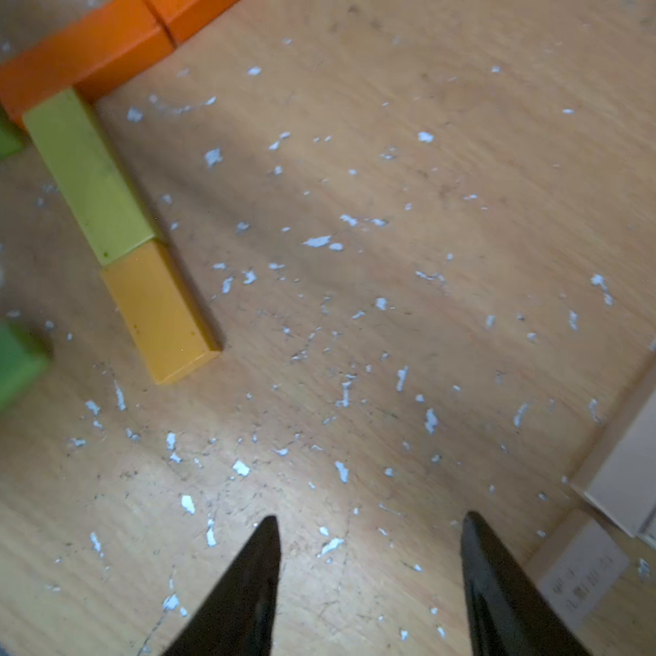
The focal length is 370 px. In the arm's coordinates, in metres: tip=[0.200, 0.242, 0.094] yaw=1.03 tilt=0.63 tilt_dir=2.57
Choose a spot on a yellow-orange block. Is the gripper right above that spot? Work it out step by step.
Yellow-orange block: at (154, 299)
Going straight down, the gripper lands at: (357, 467)
Error right in the picture ~ -0.098 m
Error up in the picture ~ 0.074 m
Picture right, in the arm's axes = (cos(yaw), sin(yaw)) = (cos(1.03), sin(1.03)) = (0.515, 0.857)
Picture up, in the arm's axes = (-sin(yaw), cos(yaw)) = (-0.857, 0.515)
Move = error right * picture right + error up * picture up = -0.098 * (0.515, 0.857) + 0.074 * (-0.857, 0.515) = (-0.114, -0.046) m
Goal = tip + move = (0.200, 0.242) + (-0.114, -0.046) = (0.086, 0.196) m
Length of the move = sqrt((-0.114)**2 + (-0.046)**2) = 0.123 m
Lined up (within 0.02 m)? 0.123 >= 0.02, so no
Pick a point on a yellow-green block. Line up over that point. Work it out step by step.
Yellow-green block: at (63, 126)
Going straight down, the gripper lands at: (357, 467)
Error right in the picture ~ -0.153 m
Error up in the picture ~ 0.158 m
Picture right, in the arm's axes = (cos(yaw), sin(yaw)) = (cos(1.03), sin(1.03)) = (0.515, 0.857)
Picture up, in the arm's axes = (-sin(yaw), cos(yaw)) = (-0.857, 0.515)
Move = error right * picture right + error up * picture up = -0.153 * (0.515, 0.857) + 0.158 * (-0.857, 0.515) = (-0.214, -0.050) m
Goal = tip + move = (0.200, 0.242) + (-0.214, -0.050) = (-0.014, 0.192) m
Length of the move = sqrt((-0.214)**2 + (-0.050)**2) = 0.220 m
Already lined up (within 0.02 m)? 0.220 >= 0.02, so no
